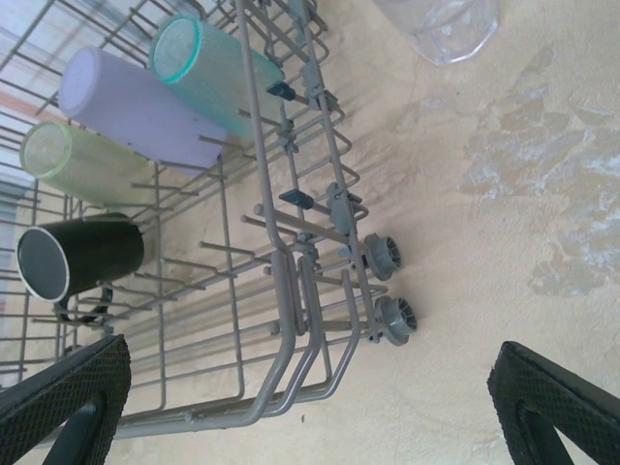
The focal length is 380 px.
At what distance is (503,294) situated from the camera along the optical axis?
251 millimetres

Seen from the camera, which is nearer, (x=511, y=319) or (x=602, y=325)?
(x=602, y=325)

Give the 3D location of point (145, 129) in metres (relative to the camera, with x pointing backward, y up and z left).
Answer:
(-0.332, 0.088, 0.141)

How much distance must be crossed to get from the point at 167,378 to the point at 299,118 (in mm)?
317

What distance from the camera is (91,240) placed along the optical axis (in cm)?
39.3

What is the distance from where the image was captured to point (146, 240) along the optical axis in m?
0.50

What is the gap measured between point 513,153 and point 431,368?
16.2 centimetres

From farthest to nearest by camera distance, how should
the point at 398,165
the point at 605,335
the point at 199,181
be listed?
the point at 199,181, the point at 398,165, the point at 605,335

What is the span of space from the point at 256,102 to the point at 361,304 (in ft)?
0.56

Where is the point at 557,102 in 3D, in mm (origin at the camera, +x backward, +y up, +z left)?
(-256, 87, -169)

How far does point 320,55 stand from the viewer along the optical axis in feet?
1.29

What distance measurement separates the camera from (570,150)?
246mm

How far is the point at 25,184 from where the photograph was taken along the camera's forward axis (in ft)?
2.81

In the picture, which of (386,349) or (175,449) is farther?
(175,449)

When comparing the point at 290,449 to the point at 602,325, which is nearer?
the point at 602,325

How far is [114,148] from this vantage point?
0.41m

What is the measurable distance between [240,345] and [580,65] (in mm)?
355

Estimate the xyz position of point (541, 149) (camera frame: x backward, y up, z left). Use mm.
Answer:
(-256, 54, -158)

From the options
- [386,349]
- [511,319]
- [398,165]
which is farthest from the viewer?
[398,165]

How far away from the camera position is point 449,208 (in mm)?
284

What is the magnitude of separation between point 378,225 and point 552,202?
0.12 metres

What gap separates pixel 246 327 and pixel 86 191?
22.4 cm

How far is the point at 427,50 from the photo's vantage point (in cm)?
29.8
